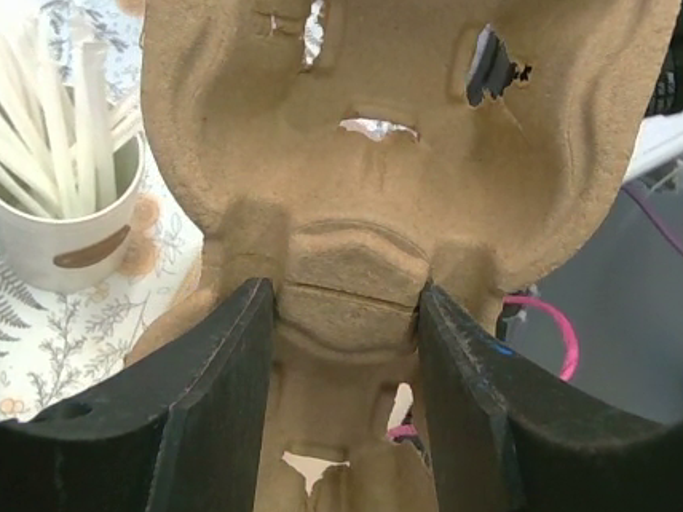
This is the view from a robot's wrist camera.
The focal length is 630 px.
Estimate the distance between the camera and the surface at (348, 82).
172 millimeters.

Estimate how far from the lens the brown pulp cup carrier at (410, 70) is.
171 millimeters.

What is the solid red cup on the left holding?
The cup on the left is white with a brown mark, not solid red, and it holds a bunch of pale, thin sticks or straws.

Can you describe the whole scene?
A brown molded pulp carrier fills the middle of the view, with a dark gripper finger on each side of its narrow center. To the left, a pale cup full of whitish sticks stands on a white surface printed with leaves and orange flowers. To the right is a grey area with a curved pink cord-like item and a thin purple cord.

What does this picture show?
Two dark gripper fingers are holding a brown molded pulp carrier with torn slots, near a cup of pale sticks on a patterned surface.

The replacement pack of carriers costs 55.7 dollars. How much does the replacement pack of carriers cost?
The replacement pack costs 55.7 dollars.

